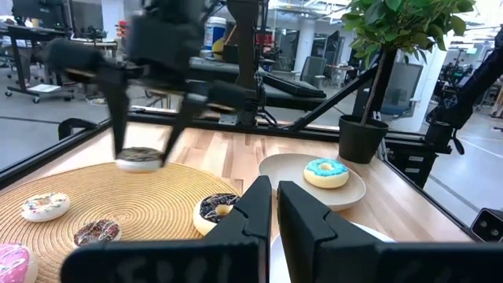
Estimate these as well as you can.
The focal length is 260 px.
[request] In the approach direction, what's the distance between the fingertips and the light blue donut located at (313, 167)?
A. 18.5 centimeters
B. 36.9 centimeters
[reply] B
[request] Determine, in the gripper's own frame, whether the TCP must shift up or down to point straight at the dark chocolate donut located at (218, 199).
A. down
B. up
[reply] A
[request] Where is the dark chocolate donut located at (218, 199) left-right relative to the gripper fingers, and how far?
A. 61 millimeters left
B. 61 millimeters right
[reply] A
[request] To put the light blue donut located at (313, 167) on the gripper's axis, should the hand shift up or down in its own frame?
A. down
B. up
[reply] A
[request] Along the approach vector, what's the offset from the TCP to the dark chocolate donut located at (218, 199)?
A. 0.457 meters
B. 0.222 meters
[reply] B
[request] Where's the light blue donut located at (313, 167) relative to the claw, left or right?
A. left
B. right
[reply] B
